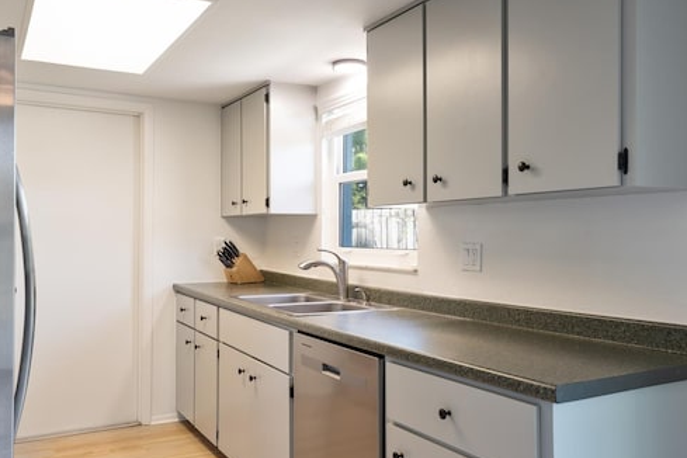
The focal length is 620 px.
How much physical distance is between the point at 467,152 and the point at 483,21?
1.35 ft

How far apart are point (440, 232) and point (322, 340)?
71 cm

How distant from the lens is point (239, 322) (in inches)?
117

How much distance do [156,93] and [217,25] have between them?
1.40 m

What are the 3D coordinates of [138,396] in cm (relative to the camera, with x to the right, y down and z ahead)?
(-131, 107, 396)

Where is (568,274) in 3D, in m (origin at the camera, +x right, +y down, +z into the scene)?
(0.73, 0.15, 2.03)

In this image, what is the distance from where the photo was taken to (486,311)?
2.33m

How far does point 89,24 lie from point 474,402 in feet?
8.49

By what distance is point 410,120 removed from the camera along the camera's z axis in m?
2.31

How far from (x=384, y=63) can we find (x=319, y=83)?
45.9 inches

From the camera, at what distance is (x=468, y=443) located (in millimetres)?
1557

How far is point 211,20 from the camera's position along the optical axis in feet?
8.34

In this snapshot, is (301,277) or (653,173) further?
(301,277)

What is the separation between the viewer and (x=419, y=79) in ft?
7.43

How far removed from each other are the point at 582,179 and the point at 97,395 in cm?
331

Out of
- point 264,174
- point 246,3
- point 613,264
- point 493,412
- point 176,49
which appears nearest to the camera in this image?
point 493,412

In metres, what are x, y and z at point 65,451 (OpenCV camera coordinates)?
(-1.56, 1.25, 3.46)

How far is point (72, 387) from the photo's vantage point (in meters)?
3.81

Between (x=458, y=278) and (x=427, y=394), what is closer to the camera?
(x=427, y=394)

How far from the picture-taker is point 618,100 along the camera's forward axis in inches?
62.5

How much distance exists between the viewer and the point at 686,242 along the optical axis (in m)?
1.72

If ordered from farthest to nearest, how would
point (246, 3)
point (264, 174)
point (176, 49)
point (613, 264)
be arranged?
point (264, 174)
point (176, 49)
point (246, 3)
point (613, 264)

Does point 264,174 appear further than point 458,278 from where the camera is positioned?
Yes
